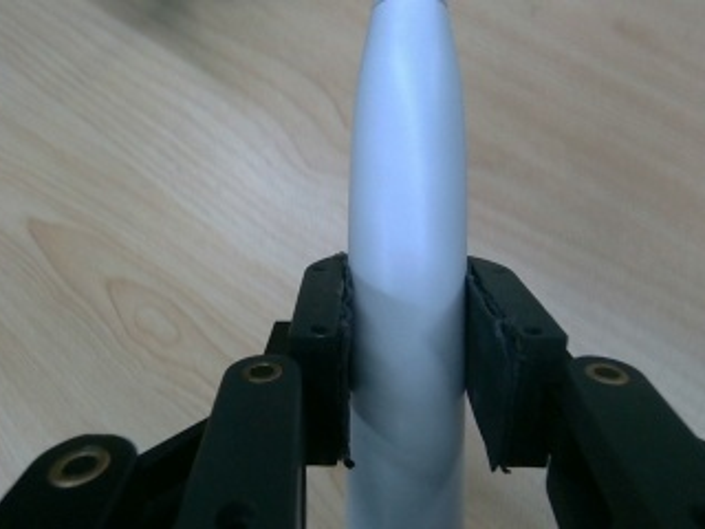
The surface at (214, 261) is at a depth of 21.1 centimeters.
The surface at (25, 411) has a depth from the camera of 20.5 centimeters.
Looking at the surface at (666, 157) and the surface at (448, 212), the one further back is the surface at (666, 157).
The surface at (351, 98) and the surface at (459, 408) are 17.1 centimeters apart.
